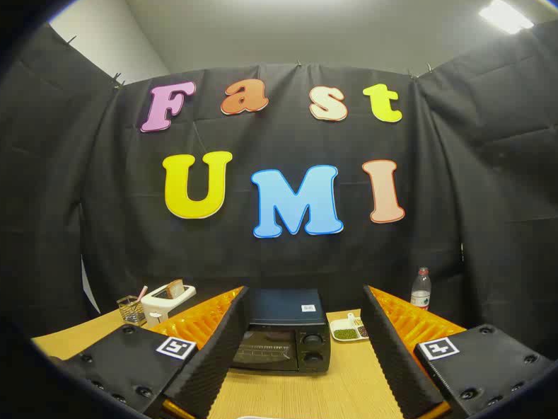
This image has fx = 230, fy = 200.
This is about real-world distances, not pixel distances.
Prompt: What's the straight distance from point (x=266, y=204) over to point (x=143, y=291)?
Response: ~61.8cm

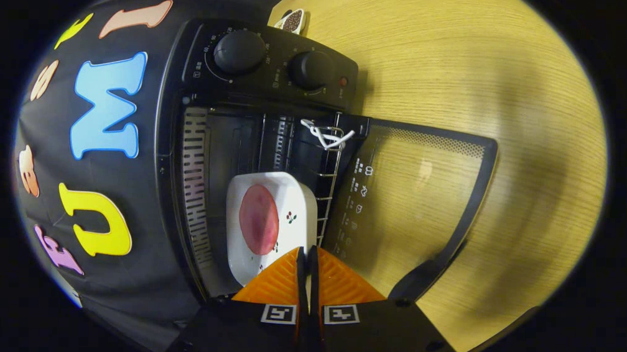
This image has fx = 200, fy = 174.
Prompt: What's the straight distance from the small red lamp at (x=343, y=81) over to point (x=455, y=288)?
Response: ~25.0cm

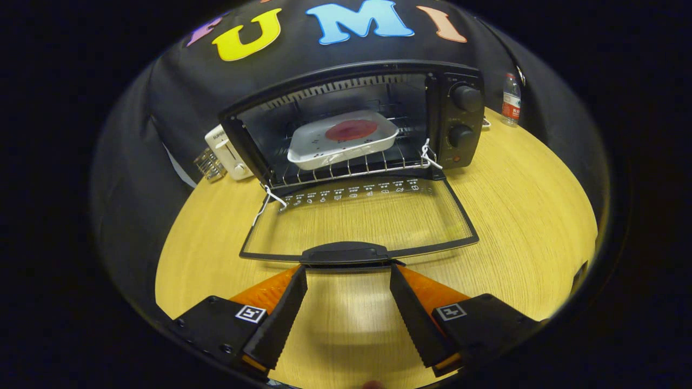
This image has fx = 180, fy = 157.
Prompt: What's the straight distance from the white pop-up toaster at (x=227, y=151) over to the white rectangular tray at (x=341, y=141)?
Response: ~25.4cm

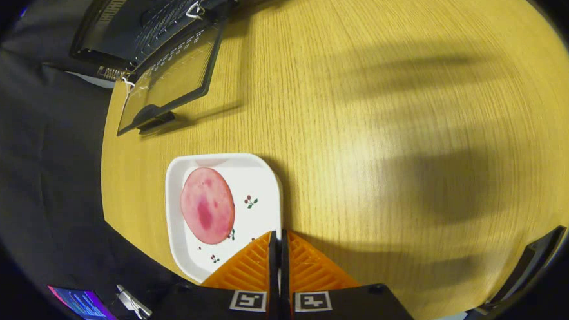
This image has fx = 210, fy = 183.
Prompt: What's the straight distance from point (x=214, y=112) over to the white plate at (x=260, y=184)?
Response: ~11.2cm

